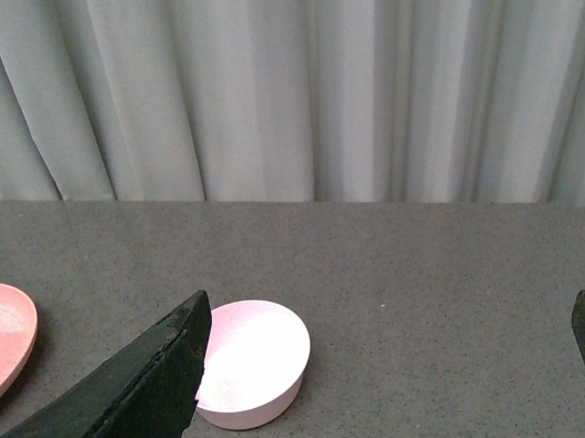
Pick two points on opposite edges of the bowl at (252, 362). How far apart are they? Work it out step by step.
True span ≈ 11.5 cm
Edge pixels: (242, 429), (267, 301)
Apparent span = √((267 − 242)² + (429 − 301)²) = 130 px
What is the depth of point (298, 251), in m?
0.60
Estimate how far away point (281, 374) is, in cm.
42.1
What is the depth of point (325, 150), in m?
0.69
